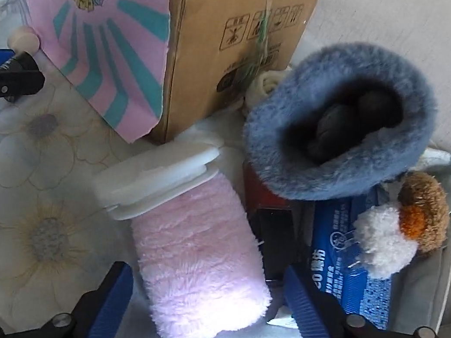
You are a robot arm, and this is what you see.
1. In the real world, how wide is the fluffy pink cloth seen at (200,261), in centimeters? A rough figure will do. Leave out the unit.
5
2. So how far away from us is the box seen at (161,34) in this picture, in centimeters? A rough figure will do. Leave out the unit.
10
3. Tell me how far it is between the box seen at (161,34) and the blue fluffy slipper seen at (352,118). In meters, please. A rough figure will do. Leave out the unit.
0.10
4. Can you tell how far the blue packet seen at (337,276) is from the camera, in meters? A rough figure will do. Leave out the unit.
0.12
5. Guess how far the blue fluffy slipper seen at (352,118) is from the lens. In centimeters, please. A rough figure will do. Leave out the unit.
11
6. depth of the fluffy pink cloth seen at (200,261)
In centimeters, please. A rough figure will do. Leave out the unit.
10
